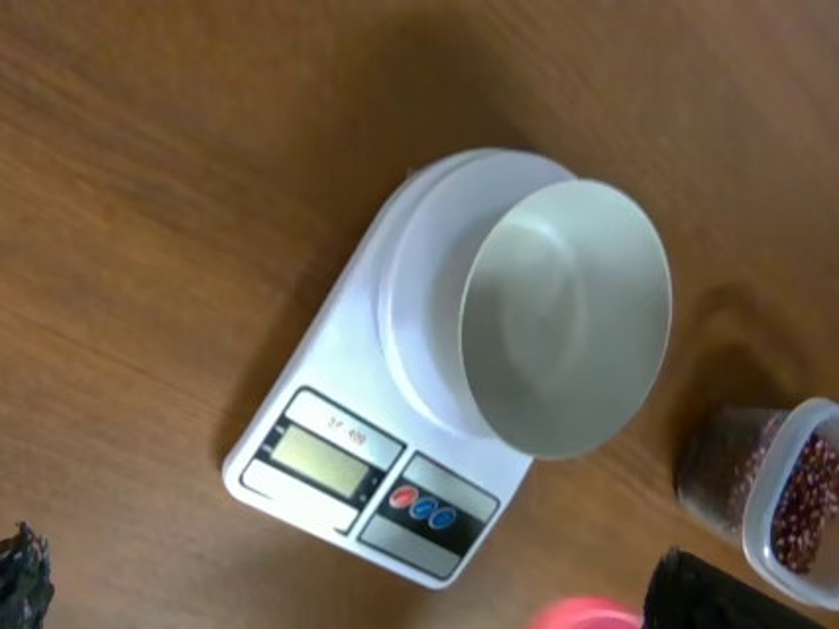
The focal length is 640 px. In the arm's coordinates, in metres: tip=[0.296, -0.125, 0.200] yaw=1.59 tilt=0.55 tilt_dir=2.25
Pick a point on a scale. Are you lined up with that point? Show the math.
Scale: at (368, 458)
Spot straight below the gripper: (147, 373)
Offset right in the image ≈ 0.101 m
Offset up in the image ≈ -0.046 m
Image right, in the arm's axes = (cos(yaw), sin(yaw)) = (cos(1.59), sin(1.59)) = (-0.019, 1.000)
Image up, in the arm's axes = (-sin(yaw), cos(yaw)) = (-1.000, -0.019)
Move = offset right × image right + offset up × image up = 0.101 × (-0.019, 1.000) + (-0.046) × (-1.000, -0.019) = (0.044, 0.102) m
Target = tip + move = (0.296, -0.125) + (0.044, 0.102) = (0.340, -0.023) m
Length of the move = √(0.044² + 0.102²) = 0.111 m
Lined up (within 0.02 m)? 0.111 ≥ 0.02, so no
